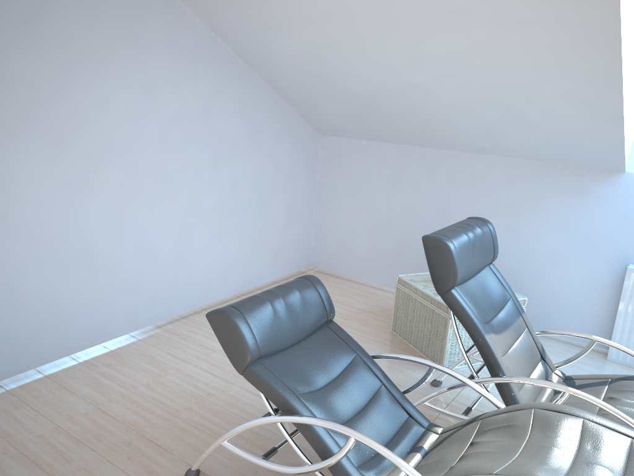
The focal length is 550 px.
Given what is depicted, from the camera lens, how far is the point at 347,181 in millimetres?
5723

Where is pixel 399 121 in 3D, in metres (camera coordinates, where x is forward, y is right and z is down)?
(4.78, 0.71, -1.02)

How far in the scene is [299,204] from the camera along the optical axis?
576cm

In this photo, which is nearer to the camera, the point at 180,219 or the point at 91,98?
the point at 91,98

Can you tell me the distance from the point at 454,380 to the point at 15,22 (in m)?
3.63

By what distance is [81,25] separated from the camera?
11.3ft

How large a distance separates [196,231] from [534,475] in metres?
3.36

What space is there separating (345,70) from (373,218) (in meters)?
1.82

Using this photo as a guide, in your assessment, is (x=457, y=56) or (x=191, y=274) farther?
(x=191, y=274)

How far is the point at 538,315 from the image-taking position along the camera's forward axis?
15.8 feet

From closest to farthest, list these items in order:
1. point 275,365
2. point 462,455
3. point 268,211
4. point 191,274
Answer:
point 462,455, point 275,365, point 191,274, point 268,211

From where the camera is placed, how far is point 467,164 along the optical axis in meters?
4.96

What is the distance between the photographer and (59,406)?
3.33 metres

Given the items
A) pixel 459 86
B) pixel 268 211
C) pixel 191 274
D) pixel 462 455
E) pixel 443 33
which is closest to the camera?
pixel 462 455

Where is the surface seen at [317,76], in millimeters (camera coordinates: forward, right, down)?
(4471, 3, -1313)

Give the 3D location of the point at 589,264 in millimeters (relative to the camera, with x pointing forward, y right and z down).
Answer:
(4518, 2239, 217)

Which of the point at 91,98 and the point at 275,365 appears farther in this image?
the point at 91,98

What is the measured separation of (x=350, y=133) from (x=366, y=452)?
3.62 metres

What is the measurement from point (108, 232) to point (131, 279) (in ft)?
1.43

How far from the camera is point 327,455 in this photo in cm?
233

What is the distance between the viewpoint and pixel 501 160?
15.7ft

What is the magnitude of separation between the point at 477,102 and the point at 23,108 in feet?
9.87

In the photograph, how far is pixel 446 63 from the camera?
362 centimetres
